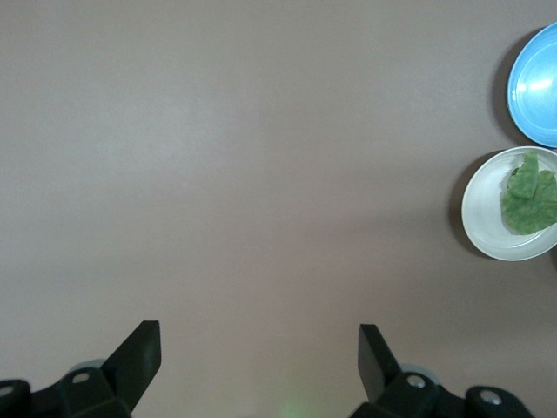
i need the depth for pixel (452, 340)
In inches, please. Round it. 25 inches.
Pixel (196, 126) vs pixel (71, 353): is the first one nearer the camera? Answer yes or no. Yes.
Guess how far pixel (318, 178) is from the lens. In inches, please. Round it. 23 inches.
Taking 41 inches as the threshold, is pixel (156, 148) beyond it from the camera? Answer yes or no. No.
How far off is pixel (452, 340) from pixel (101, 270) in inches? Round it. 27 inches.
